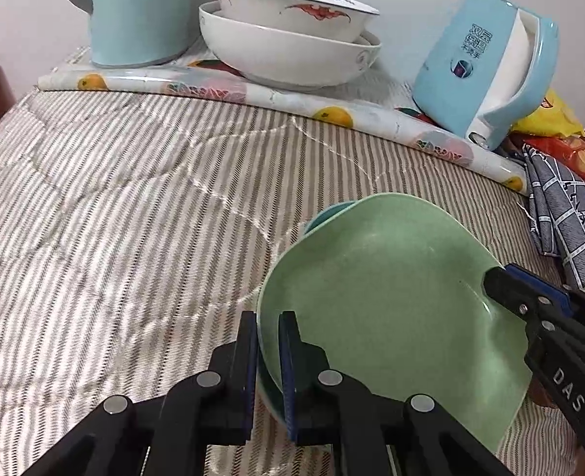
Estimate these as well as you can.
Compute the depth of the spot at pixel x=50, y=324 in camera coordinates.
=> It's 128mm away.
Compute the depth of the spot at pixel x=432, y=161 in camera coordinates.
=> It's 292mm away.
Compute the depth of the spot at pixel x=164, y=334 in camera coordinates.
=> It's 147mm away.
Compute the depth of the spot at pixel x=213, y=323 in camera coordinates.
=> It's 158mm away.
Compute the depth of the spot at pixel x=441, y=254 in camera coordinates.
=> It's 158mm away.
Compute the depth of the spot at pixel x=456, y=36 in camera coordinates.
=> It's 255mm away.
